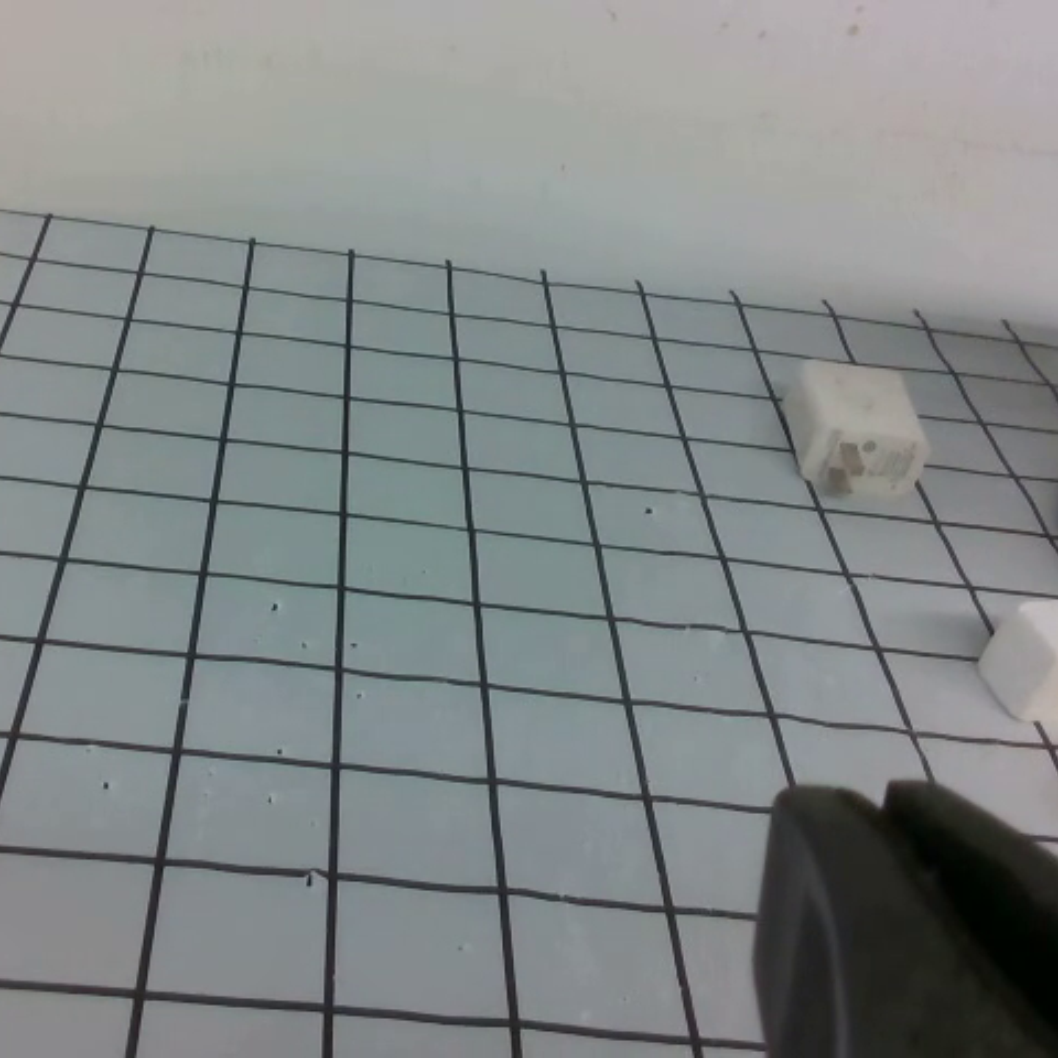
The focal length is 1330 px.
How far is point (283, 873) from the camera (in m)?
0.38
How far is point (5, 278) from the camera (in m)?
0.63
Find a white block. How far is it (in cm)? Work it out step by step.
Pixel: (856, 430)
Edge pixels: (787, 422), (925, 437)
Size in the image = √((925 − 787)² + (437 − 422)²) = 139 px
True size ≈ 5.8 cm
Distance from the camera = focal length × true size ÷ size in the image = 1330 × 5.8 ÷ 139 = 55.5 cm
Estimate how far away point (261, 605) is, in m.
0.47
